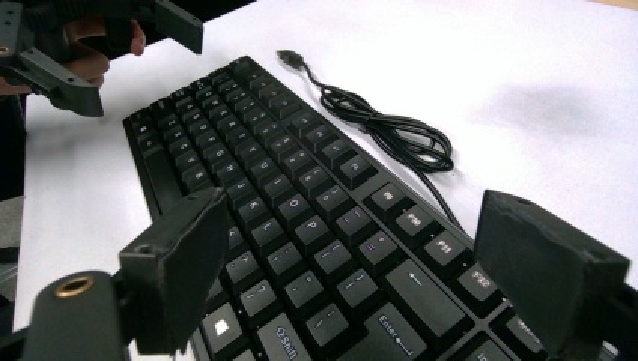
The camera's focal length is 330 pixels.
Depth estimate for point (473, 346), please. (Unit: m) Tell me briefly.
Roughly 0.118m.

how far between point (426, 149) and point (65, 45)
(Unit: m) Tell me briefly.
Close to 0.264m.

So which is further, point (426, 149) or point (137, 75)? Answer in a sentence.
Point (137, 75) is farther.

